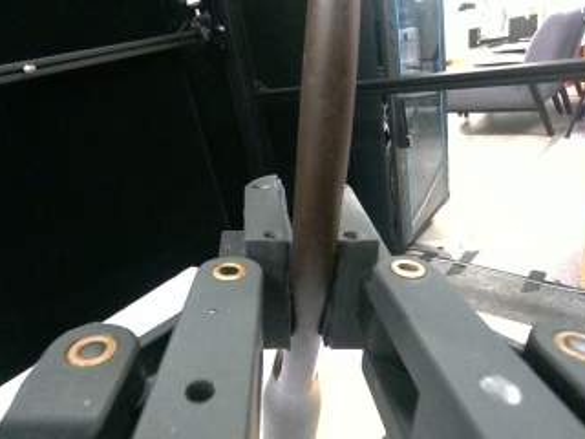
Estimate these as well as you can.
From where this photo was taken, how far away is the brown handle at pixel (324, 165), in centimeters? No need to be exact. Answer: Approx. 7 centimeters.
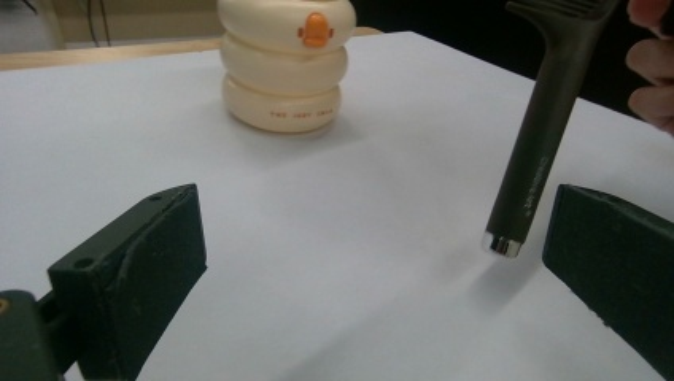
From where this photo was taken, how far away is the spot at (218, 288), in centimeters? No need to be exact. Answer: Approx. 17 centimeters.
